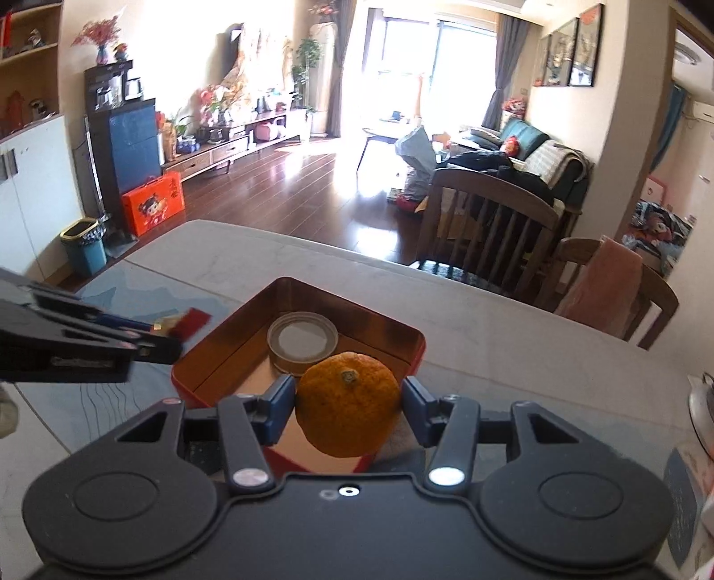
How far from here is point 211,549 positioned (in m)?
0.038

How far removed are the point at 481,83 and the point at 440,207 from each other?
3679 mm

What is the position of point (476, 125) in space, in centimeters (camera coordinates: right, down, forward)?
(164.9, -239.6, 374.6)

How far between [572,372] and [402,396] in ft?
1.242

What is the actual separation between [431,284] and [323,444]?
0.401m

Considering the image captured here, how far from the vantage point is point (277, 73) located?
314.3 centimetres

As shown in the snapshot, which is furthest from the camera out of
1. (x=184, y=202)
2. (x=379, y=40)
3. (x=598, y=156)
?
(x=379, y=40)

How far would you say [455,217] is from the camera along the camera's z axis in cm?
123.6

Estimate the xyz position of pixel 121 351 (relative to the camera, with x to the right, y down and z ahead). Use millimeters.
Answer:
(-105, 21, 123)

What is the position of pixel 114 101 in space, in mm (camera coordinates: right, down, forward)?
(-1591, -1357, 1464)

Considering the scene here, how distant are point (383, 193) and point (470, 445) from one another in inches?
116.10

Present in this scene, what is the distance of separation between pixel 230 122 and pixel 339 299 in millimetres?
3132

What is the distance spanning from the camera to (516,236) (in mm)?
1027

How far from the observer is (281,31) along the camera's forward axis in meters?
2.833

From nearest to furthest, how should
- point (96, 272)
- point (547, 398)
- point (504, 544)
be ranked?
point (504, 544) → point (547, 398) → point (96, 272)

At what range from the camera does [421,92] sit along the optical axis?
12.201ft

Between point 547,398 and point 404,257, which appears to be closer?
point 547,398

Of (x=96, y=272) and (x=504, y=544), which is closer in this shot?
(x=504, y=544)

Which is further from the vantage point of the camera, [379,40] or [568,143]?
[379,40]

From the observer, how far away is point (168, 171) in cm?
206.3

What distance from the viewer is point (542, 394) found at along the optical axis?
13.68 inches

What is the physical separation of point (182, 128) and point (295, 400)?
300.1 centimetres

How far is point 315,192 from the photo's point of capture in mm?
2708
